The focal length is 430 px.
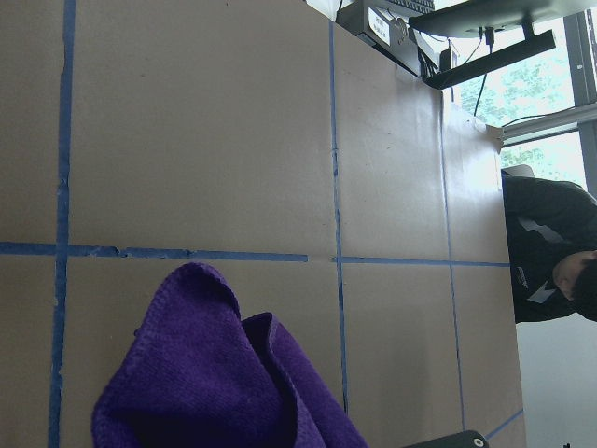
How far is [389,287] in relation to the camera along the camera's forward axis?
0.761 meters

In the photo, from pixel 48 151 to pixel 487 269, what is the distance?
1043 millimetres

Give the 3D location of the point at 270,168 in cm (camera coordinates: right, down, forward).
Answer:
(-3.7, -7.7, 57.7)

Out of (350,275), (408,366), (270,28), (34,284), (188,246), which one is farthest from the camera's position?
(408,366)

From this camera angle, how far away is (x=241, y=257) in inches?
20.54

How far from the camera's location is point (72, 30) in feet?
1.327

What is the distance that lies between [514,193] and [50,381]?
1469 mm

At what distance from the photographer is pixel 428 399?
818 mm

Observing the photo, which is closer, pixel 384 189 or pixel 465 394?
pixel 384 189

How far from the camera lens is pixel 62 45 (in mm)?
396

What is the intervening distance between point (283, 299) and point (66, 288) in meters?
0.266

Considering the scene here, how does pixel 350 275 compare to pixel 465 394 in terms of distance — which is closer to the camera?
pixel 350 275

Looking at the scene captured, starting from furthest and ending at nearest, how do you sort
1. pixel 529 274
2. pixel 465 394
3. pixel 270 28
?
1. pixel 529 274
2. pixel 465 394
3. pixel 270 28

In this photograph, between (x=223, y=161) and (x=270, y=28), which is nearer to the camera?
(x=223, y=161)

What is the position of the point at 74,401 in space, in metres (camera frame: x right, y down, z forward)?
(-0.191, 0.149, 0.368)

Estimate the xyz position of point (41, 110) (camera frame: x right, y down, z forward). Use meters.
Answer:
(-0.224, -0.101, 0.376)

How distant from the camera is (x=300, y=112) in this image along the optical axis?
637 millimetres

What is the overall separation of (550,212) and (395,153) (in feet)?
2.873

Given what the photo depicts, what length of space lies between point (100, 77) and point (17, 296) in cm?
21.6

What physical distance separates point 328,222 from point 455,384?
50.7cm

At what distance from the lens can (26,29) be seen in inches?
14.75

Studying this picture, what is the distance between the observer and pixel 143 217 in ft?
1.428

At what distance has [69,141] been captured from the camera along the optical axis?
1.284 ft
